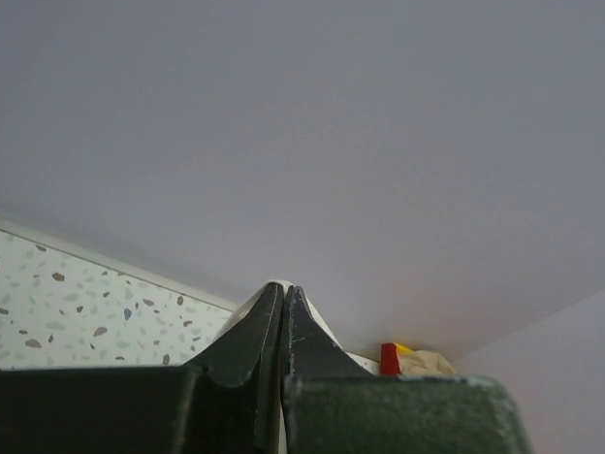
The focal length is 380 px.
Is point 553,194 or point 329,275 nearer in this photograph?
point 553,194

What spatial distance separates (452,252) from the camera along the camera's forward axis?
2.321 ft

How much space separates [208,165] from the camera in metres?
0.558

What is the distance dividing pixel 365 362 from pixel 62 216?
0.729 metres

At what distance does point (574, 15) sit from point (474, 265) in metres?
0.451

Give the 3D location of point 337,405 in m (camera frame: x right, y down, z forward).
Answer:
(0.003, 0.015, 0.032)

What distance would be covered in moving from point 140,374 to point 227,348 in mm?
52

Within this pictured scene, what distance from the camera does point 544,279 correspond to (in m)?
0.776

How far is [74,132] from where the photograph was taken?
51.6 centimetres

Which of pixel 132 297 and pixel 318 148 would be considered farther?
pixel 132 297

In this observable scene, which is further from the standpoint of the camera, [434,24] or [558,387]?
[558,387]

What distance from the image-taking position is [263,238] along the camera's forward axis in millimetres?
670

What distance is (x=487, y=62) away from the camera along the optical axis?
1.471ft

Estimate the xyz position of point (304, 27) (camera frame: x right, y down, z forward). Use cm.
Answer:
(0.3, -22.3, 42.3)

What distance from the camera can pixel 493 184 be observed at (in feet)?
1.925

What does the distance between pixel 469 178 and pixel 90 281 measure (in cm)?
64.2

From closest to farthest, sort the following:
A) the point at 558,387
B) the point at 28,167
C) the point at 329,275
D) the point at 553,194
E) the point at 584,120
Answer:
the point at 584,120 < the point at 28,167 < the point at 553,194 < the point at 329,275 < the point at 558,387

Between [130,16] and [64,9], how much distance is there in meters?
0.069

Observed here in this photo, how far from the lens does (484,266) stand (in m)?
0.739

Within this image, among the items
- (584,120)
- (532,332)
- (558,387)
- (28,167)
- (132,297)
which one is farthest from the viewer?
(532,332)

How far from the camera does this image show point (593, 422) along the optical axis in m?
0.751

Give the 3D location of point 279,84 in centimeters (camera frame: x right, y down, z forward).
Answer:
(-2.8, -17.7, 47.1)

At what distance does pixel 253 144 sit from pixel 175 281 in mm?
353
